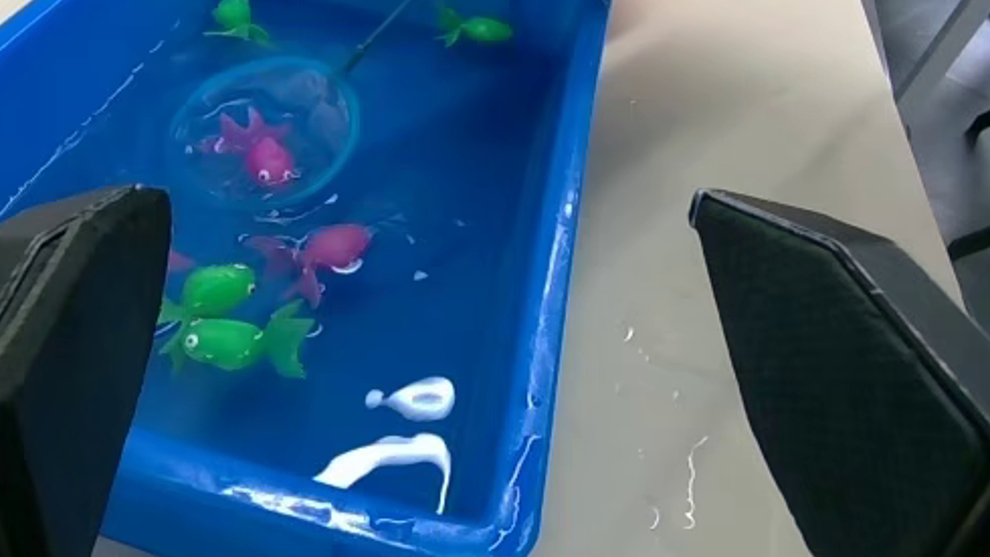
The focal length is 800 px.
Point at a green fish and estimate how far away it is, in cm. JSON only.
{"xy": [225, 342], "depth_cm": 23.4}
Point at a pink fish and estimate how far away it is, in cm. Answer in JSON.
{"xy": [334, 249], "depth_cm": 27.2}
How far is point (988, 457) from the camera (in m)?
0.056
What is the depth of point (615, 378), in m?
0.259
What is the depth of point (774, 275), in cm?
8.2
